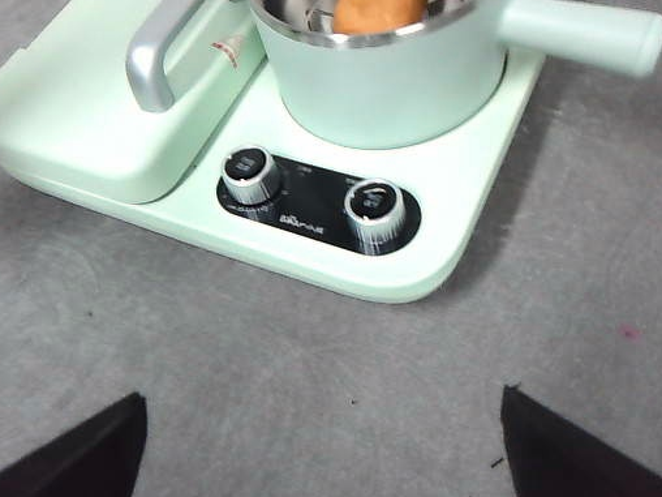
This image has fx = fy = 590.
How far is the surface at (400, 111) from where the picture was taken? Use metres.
0.346 m

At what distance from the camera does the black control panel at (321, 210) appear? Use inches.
13.9 in

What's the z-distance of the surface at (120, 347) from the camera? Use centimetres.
39.2 cm

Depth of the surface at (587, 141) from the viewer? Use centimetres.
41.5 cm

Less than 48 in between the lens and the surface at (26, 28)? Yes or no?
yes

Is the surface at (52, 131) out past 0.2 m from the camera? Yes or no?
yes

